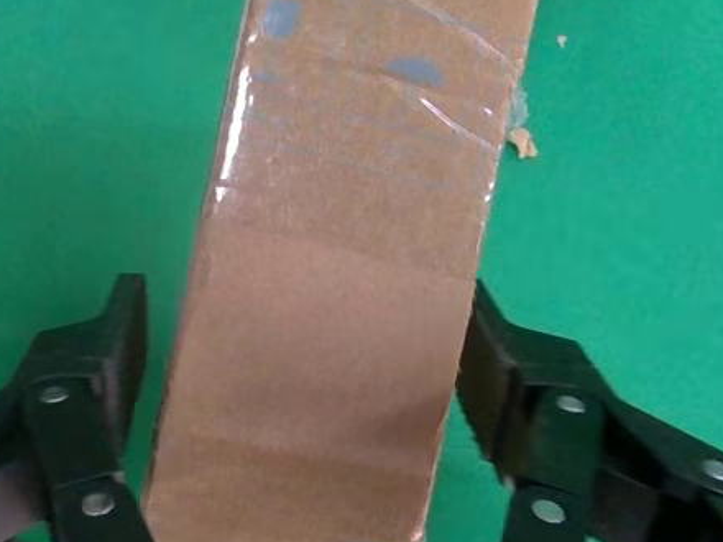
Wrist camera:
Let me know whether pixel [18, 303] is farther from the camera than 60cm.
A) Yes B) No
B) No
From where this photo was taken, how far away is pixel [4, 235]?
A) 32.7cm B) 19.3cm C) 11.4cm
A) 32.7cm
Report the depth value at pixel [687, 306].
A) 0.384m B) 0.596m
A) 0.384m
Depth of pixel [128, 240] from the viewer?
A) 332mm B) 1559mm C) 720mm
A) 332mm
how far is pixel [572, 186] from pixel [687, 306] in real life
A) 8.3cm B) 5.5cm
A) 8.3cm
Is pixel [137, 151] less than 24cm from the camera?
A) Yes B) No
B) No
